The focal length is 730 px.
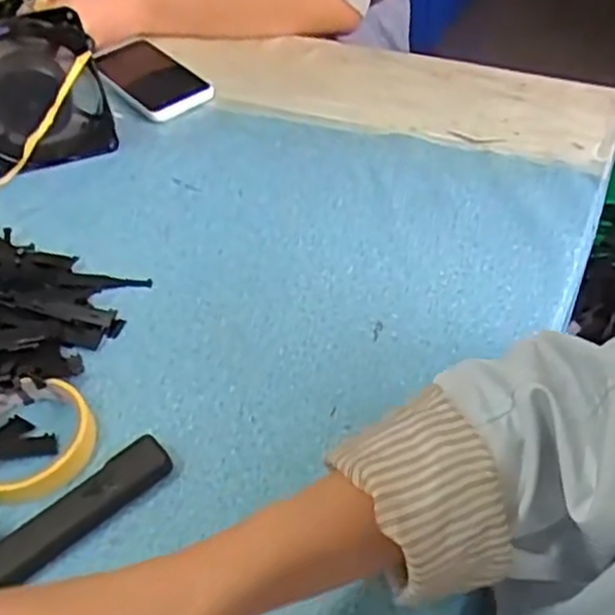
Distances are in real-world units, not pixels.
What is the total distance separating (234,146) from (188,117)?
7.9 cm

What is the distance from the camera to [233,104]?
0.757 m

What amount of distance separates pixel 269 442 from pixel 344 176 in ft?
0.927

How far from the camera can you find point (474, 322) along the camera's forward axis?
0.524 meters

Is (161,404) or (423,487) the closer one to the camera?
(423,487)

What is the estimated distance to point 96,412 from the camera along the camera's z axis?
495 mm

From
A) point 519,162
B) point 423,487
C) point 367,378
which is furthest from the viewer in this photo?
point 519,162

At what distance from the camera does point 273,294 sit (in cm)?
56.3

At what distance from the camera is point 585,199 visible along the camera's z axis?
2.008 feet

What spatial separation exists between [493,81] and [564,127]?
101 millimetres

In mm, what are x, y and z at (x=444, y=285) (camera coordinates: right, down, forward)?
(105, -15, 554)

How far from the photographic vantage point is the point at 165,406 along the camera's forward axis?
494 millimetres

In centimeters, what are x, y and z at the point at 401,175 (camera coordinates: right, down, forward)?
(8.4, -11.4, 65.3)

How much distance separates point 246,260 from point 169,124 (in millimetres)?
228

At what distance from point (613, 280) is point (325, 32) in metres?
0.526

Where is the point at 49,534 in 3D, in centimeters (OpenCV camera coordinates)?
(-15.3, 13.6, 42.8)

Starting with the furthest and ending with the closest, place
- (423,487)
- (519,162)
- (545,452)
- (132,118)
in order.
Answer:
(132,118) > (519,162) > (545,452) > (423,487)

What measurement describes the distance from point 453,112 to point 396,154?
0.078m

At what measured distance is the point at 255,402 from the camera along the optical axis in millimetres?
490

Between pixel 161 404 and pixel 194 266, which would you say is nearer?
pixel 161 404

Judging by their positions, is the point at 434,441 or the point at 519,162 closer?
the point at 434,441

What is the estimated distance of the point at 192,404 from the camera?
19.47 inches

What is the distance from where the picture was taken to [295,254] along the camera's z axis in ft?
1.945
